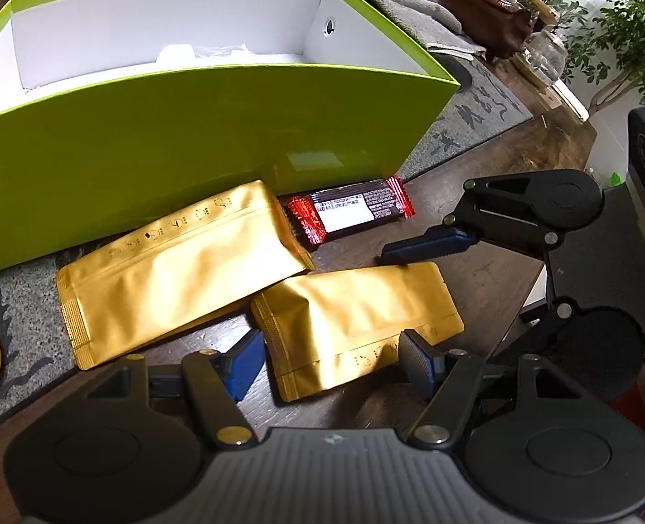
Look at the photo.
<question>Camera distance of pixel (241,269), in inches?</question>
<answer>6.1 inches</answer>
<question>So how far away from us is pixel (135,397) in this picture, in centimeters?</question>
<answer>6.8 centimeters</answer>
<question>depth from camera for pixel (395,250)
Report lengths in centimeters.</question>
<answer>19.7 centimeters</answer>
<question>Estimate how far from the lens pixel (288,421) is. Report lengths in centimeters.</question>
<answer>15.3 centimeters</answer>
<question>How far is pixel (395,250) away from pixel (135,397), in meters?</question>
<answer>0.161 meters</answer>
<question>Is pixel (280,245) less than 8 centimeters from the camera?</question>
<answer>Nope</answer>
